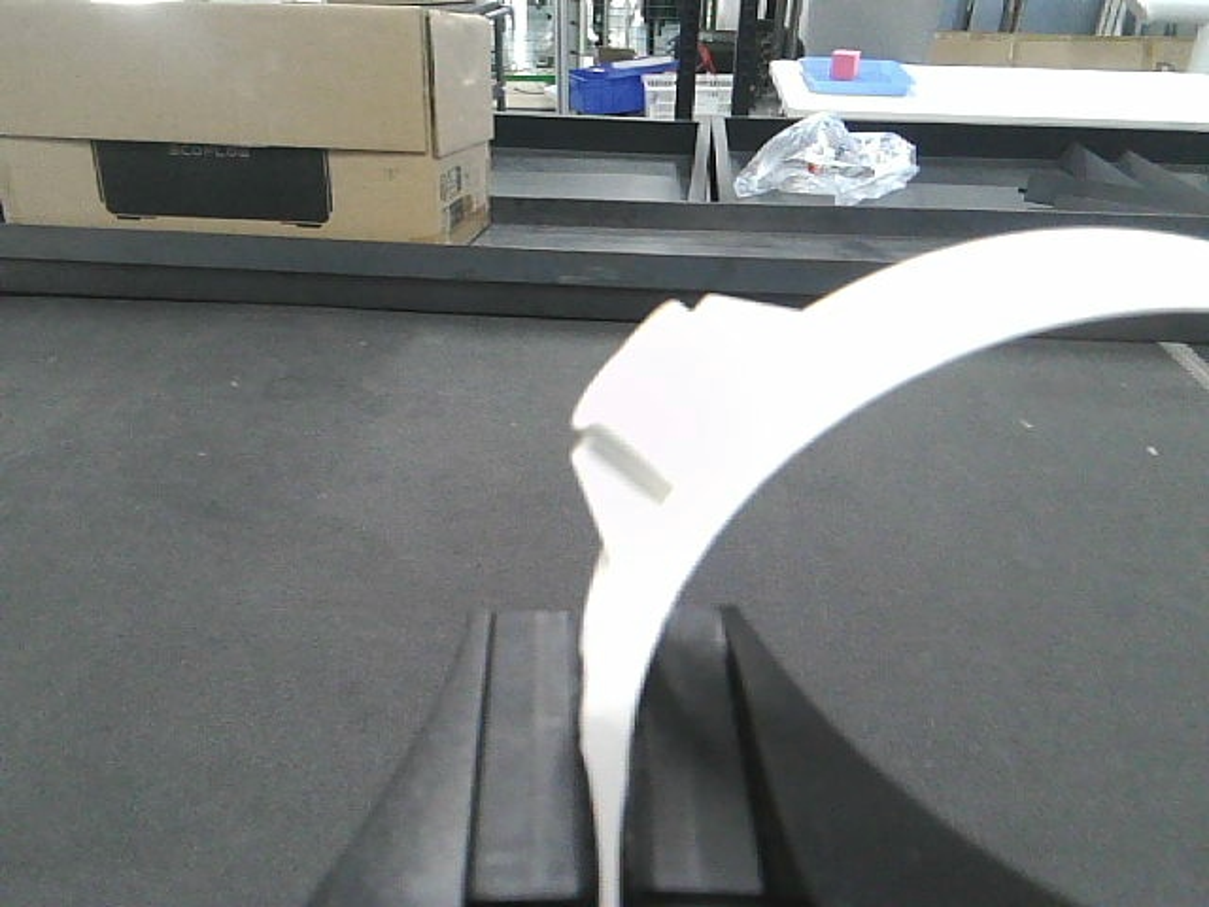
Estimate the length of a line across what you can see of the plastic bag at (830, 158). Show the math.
Actual size ≈ 27.4 cm
Endpoints: (759, 152), (917, 167)
Apparent size = √((917 - 759)² + (167 - 152)²) = 159 px
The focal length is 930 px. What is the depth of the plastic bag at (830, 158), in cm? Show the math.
Distance from the camera = focal length × actual size / apparent size = 930 × 27.4 / 159 = 160.3 cm
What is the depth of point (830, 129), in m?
1.684
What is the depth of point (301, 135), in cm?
93.0
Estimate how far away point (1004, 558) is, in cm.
65.4
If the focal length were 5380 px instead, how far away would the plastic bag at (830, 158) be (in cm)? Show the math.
Distance from the camera = focal length × actual size / apparent size = 5380 × 27.4 / 159 = 927.1 cm
